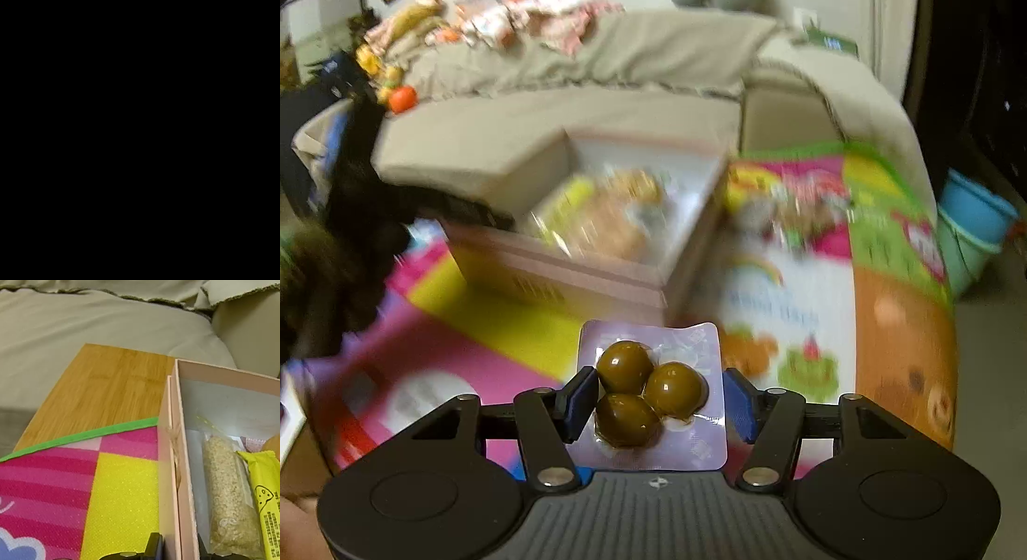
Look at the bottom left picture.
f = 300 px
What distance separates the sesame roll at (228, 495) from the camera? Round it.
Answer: 18cm.
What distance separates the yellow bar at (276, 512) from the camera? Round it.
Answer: 16cm.
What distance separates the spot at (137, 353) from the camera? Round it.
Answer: 41cm.
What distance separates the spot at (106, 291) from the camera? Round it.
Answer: 90cm.
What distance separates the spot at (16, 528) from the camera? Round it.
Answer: 16cm.
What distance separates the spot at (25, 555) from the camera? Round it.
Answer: 15cm.
